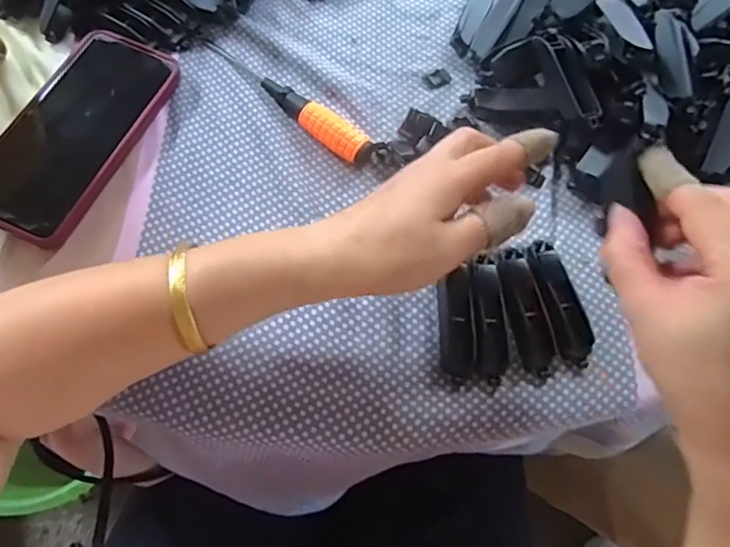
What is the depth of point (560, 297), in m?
0.335
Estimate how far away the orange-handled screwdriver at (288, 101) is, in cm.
40.5
